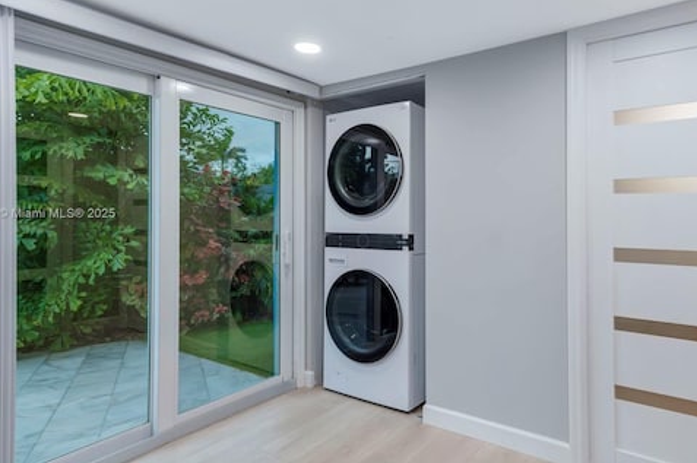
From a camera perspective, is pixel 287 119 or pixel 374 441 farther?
pixel 287 119

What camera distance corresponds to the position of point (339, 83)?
321cm

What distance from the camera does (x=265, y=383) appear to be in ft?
10.5

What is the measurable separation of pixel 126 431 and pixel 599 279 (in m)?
2.60

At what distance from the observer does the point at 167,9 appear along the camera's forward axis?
210 cm

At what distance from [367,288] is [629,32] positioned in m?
2.14

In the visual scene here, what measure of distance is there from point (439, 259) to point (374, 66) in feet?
4.30

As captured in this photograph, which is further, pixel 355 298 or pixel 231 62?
pixel 355 298

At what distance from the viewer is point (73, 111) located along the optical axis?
227cm

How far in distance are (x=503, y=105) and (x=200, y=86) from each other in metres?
1.80

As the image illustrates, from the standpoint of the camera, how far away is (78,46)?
218 cm

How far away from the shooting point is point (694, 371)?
6.05 ft

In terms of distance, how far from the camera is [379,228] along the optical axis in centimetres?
298

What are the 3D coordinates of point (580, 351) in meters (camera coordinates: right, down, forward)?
(1.18, 0.61, 2.11)

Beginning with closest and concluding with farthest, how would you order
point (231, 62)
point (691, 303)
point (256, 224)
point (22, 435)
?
point (691, 303), point (22, 435), point (231, 62), point (256, 224)

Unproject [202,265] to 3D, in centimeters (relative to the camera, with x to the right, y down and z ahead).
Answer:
(-88, 20, 282)

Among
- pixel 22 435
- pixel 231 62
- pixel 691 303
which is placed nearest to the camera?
pixel 691 303

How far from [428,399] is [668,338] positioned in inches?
55.3

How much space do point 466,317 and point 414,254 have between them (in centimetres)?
55

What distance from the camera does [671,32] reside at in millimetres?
1856

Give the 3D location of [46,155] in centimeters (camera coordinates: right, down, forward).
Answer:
(-139, -36, 218)

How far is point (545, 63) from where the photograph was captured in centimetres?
221

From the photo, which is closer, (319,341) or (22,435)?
(22,435)
